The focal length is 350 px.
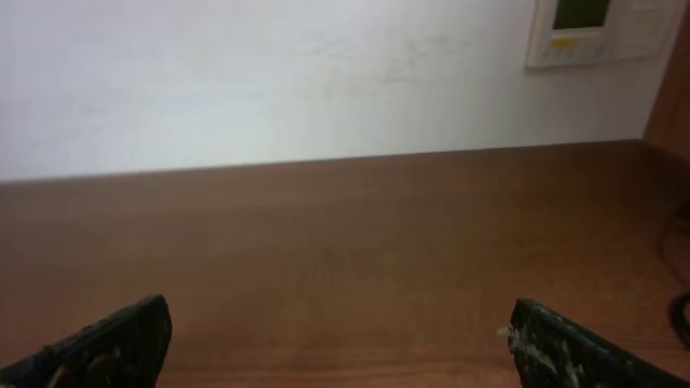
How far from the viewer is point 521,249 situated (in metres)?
0.384

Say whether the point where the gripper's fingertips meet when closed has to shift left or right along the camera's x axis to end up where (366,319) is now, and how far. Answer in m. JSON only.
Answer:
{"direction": "right", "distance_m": 0.021}

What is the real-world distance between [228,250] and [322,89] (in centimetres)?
30.3

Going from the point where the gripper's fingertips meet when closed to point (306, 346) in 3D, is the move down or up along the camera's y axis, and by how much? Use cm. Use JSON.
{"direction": "down", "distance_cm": 9.3}

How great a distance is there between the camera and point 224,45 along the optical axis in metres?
0.534

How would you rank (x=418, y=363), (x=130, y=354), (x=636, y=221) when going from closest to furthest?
(x=130, y=354)
(x=418, y=363)
(x=636, y=221)

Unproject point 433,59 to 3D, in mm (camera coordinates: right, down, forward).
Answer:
(146, -211, 557)

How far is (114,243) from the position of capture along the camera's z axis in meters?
0.438

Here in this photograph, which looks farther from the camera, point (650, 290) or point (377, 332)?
point (650, 290)

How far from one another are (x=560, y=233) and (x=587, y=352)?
1.306 feet

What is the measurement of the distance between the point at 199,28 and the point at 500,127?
51.9 cm

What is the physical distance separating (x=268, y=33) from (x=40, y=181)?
488 mm

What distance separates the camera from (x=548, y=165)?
22.14 inches

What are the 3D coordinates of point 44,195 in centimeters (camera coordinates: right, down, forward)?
(-48.7, 0.5, 56.8)

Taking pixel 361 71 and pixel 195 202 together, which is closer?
pixel 195 202

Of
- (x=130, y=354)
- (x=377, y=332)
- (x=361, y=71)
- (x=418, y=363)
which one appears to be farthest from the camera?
(x=361, y=71)

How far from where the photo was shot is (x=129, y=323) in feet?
0.252

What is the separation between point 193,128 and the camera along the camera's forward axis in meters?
0.594

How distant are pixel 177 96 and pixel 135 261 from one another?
0.949ft

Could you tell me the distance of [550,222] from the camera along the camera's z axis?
16.71 inches

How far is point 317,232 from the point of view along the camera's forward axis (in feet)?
1.427

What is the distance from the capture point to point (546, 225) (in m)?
0.420

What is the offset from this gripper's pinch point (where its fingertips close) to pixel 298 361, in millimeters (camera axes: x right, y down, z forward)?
(-35, 100, 184)

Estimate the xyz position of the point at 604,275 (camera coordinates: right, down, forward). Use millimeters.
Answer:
(258, 82, 341)

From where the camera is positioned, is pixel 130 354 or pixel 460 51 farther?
pixel 460 51

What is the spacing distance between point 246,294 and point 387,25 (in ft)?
1.419

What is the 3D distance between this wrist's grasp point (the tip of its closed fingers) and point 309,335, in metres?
0.225
